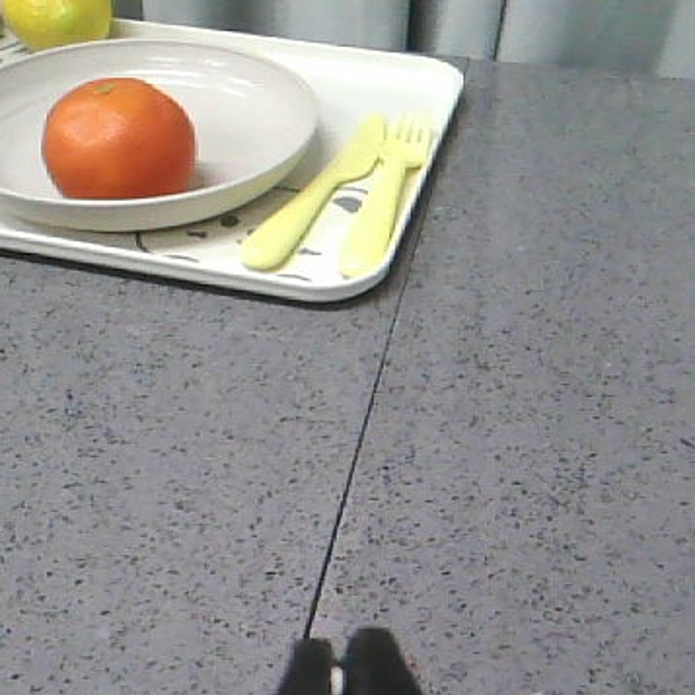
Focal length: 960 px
In normalised coordinates running from -1 at the right edge to +1 at the left edge, is the orange @ <119, 137>'s horizontal coordinate positive or negative?
Answer:
positive
Would tapping the orange @ <119, 137> from the left move it closer to the middle of the image?
Answer:
yes
